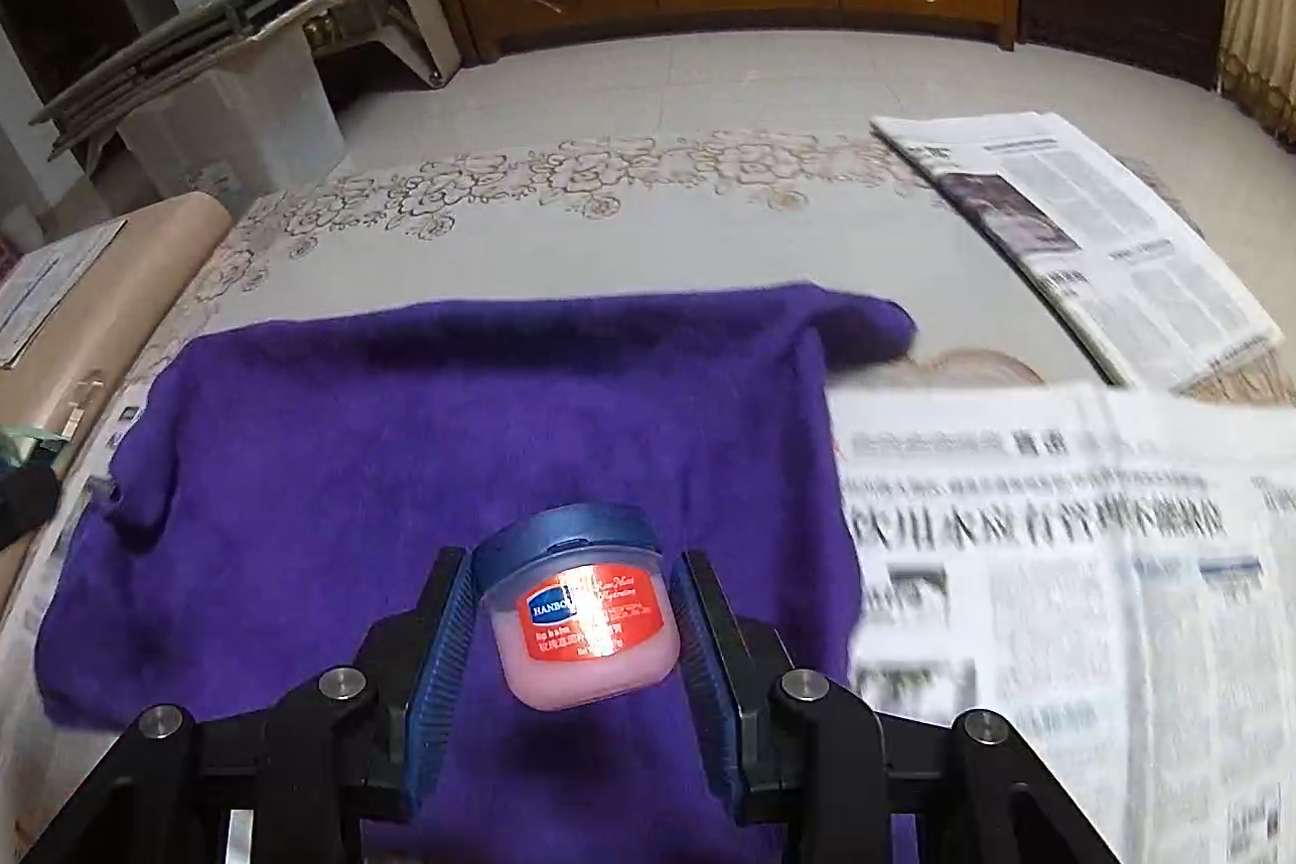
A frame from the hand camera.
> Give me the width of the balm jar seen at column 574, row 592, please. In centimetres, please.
3.2
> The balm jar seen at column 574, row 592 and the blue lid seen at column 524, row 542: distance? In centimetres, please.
1.3
